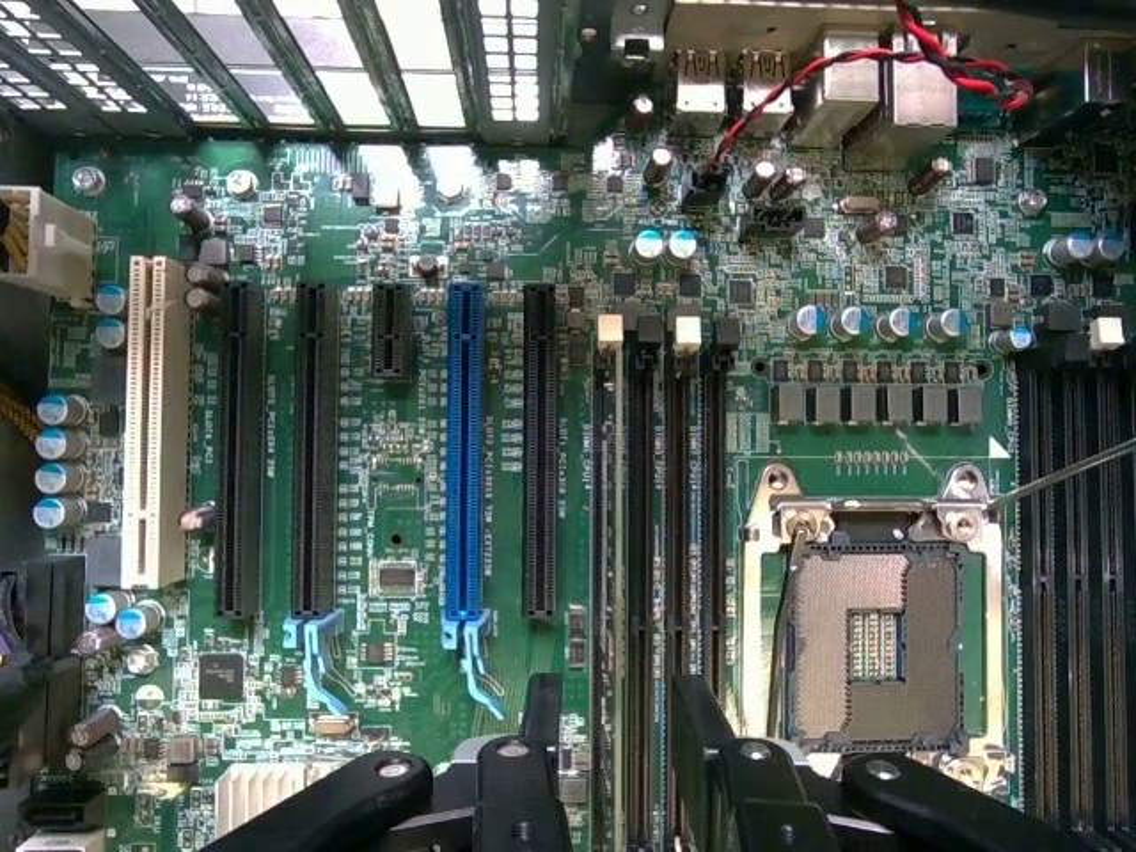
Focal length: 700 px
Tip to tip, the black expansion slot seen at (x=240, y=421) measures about 8.9 cm.
